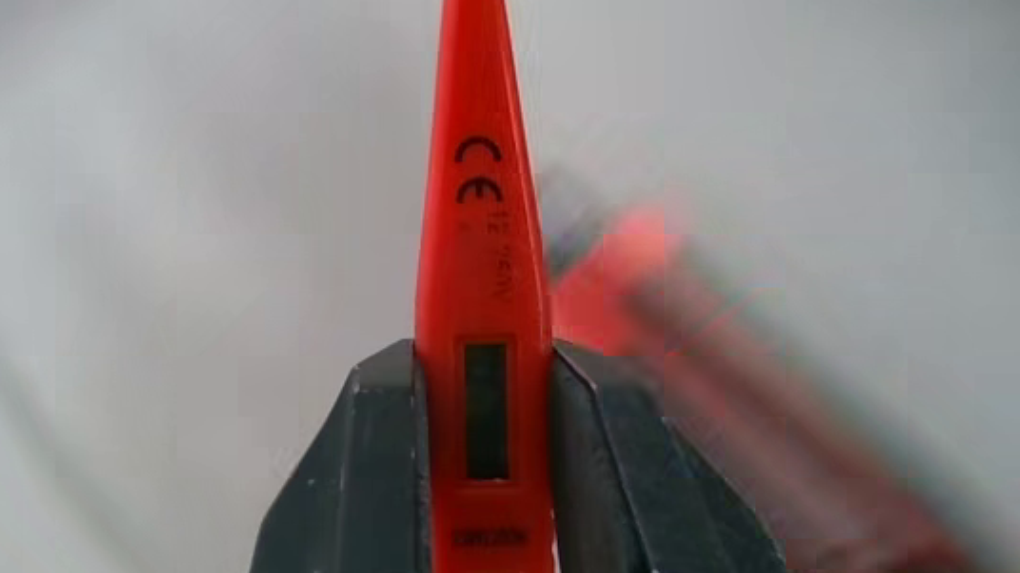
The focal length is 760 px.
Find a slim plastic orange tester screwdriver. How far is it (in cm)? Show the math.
Pixel: (482, 347)
Opposite edges: (417, 309), (546, 308)
Span in the image = √((546 − 417)² + (309 − 308)²) = 129 px
True span ≈ 1.5 cm
Distance = focal length × true span ÷ span in the image = 760 × 1.5 ÷ 129 = 8.8 cm
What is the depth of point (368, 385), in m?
0.083
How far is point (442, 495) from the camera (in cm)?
8.8
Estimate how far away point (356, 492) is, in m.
0.067
